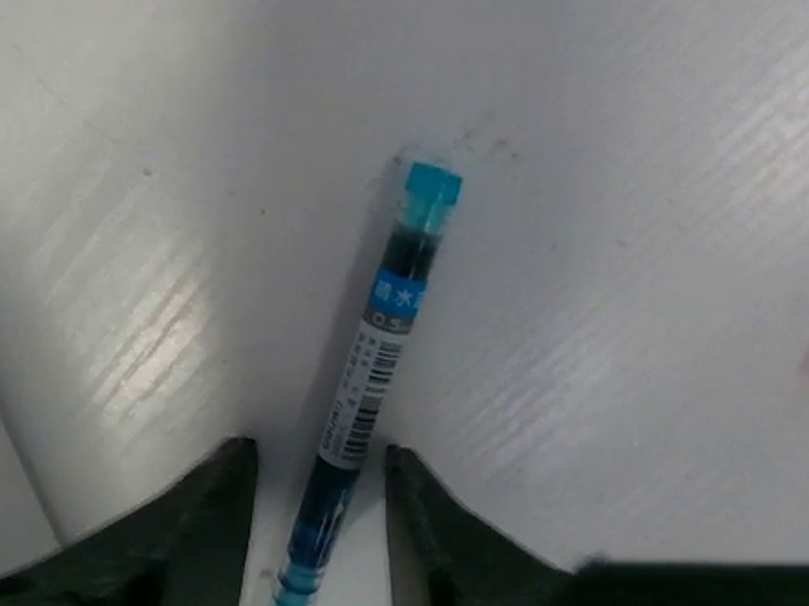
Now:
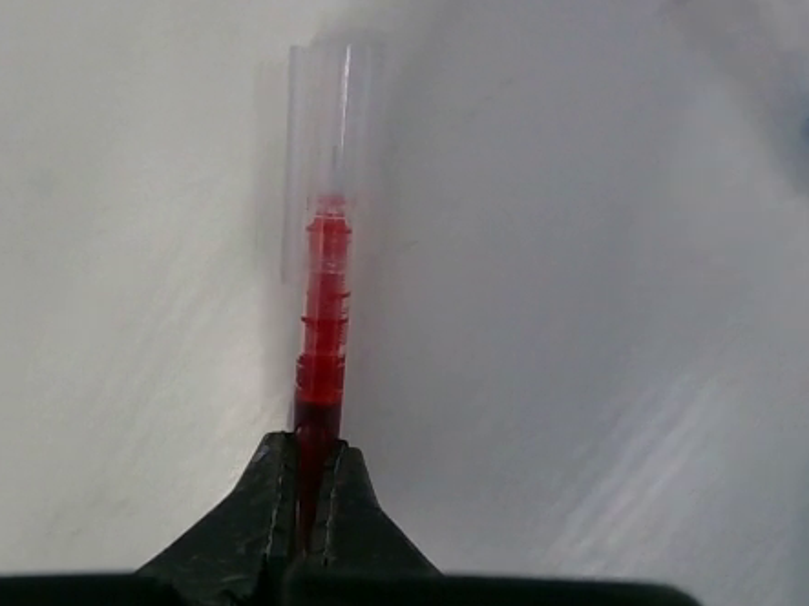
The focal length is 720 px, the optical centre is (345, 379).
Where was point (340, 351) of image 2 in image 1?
moved
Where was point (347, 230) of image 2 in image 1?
moved
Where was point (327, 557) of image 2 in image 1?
on the gripper
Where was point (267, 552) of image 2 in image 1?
on the gripper
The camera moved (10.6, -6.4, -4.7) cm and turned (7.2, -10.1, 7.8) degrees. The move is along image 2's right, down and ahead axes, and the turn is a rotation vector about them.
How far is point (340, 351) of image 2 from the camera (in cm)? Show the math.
In image 1: it moved, so can't triangulate
Depth by eye: about 14.2 cm
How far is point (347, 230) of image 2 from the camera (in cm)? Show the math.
In image 1: it moved, so can't triangulate
Depth by eye: about 14.3 cm
